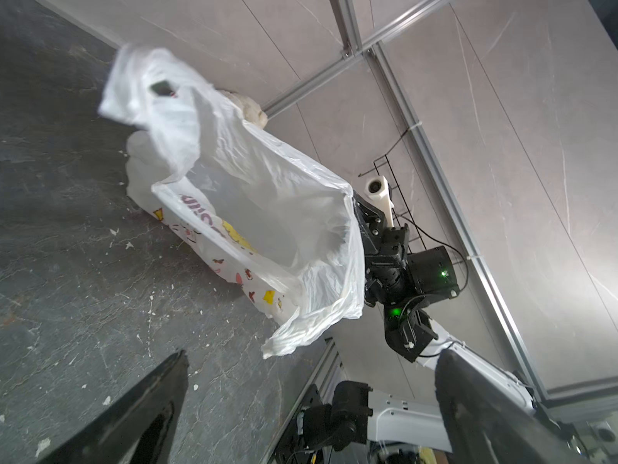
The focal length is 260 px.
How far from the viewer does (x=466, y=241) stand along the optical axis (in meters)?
0.69

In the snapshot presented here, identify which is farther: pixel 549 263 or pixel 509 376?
pixel 549 263

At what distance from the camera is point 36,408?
23.2 centimetres

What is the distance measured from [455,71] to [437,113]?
0.11 meters

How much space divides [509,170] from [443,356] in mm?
766

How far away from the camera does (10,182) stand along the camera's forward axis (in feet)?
0.88

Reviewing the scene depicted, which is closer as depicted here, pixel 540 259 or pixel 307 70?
pixel 540 259

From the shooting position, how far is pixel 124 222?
36.3 centimetres

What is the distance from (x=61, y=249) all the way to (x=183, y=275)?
6.18 inches

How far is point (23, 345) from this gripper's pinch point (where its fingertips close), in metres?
0.30

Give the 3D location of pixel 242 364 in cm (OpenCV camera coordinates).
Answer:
(-11.5, 21.6, 46.4)

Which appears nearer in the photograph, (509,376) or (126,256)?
(126,256)

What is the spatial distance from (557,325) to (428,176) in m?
0.47

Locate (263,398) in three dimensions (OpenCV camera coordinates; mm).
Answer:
(-82, 278, 477)

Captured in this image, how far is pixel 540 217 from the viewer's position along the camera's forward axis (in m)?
0.65

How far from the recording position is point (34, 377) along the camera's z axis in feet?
0.78

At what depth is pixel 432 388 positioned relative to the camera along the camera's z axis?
0.77 metres

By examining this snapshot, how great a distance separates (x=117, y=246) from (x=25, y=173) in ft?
0.37

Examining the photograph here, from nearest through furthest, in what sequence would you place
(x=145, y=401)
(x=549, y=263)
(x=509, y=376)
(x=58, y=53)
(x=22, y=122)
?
(x=145, y=401) → (x=22, y=122) → (x=58, y=53) → (x=509, y=376) → (x=549, y=263)

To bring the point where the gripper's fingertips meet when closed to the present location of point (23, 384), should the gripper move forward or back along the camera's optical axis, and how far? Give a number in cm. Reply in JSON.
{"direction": "forward", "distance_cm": 13.3}

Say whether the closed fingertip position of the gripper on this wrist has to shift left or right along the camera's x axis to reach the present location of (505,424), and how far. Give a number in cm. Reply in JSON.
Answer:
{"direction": "right", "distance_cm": 4.8}

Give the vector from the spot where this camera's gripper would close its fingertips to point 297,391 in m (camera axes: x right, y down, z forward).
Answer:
(-0.025, 0.277, 0.482)

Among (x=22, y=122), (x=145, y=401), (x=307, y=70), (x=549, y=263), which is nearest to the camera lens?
(x=145, y=401)

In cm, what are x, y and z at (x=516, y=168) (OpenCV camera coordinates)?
(53.8, -15.4, 66.0)

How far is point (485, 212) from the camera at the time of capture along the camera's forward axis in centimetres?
68.8

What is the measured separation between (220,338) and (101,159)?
12.16 inches

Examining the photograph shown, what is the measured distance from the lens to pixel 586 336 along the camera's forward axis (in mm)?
629
